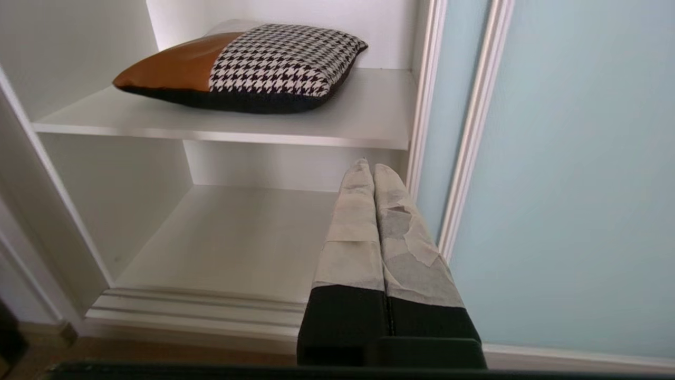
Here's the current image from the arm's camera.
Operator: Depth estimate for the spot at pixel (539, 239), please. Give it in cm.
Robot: 59.5 centimetres
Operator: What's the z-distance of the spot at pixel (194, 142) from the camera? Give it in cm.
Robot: 119.2 centimetres
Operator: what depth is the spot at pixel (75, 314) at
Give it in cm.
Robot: 83.9 centimetres
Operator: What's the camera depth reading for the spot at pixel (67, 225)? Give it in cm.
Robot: 77.9 centimetres
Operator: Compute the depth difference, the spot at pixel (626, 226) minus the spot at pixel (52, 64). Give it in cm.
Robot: -11.3 centimetres
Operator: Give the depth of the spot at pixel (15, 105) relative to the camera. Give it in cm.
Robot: 62.3 centimetres
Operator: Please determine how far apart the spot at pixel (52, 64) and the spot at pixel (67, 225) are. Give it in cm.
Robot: 35.2 centimetres
